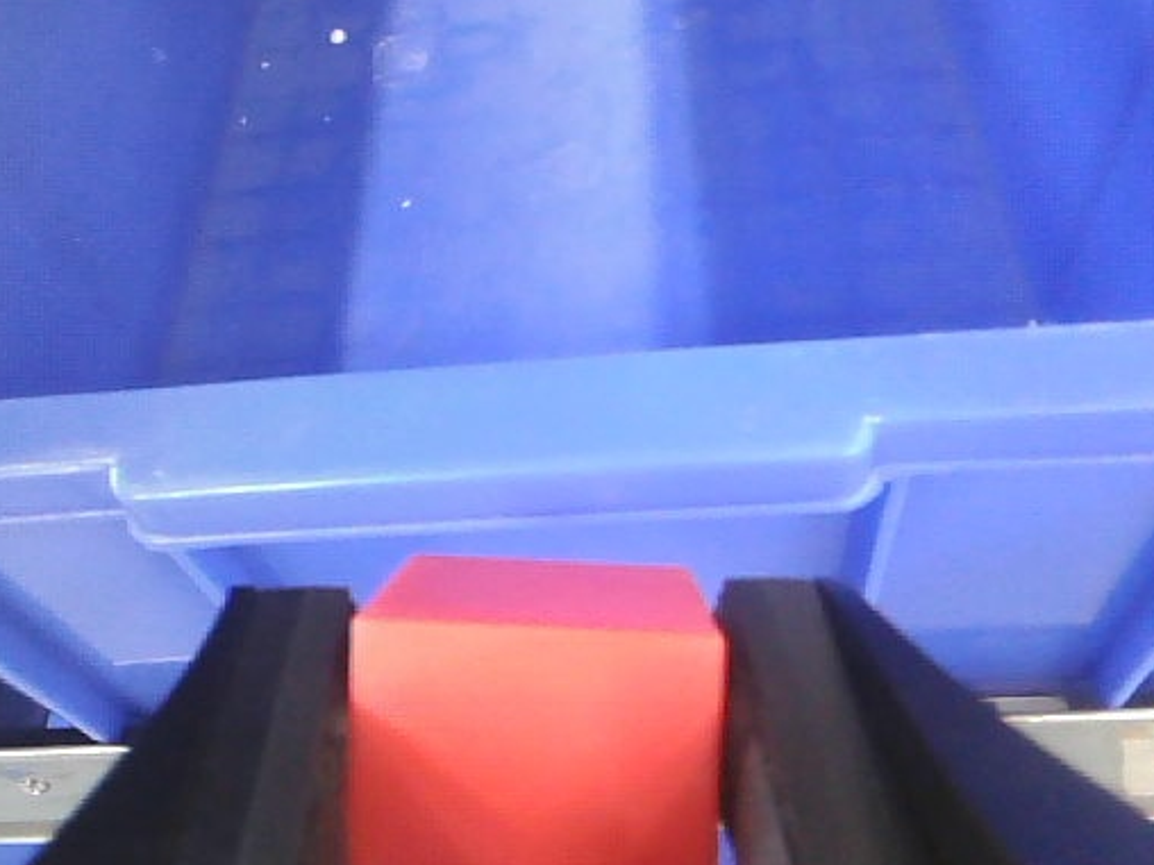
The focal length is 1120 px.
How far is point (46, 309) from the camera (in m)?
0.34
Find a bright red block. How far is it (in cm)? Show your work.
Location: (534, 745)
Edges: (349, 746), (721, 752)
Apparent size = sqrt((721 - 349)^2 + (752 - 746)^2) = 372 px
Actual size ≈ 3.0 cm
Depth = focal length * actual size / apparent size = 1120 * 3.0 / 372 = 9.0 cm
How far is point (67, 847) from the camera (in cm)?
7.3
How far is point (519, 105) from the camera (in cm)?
48.1
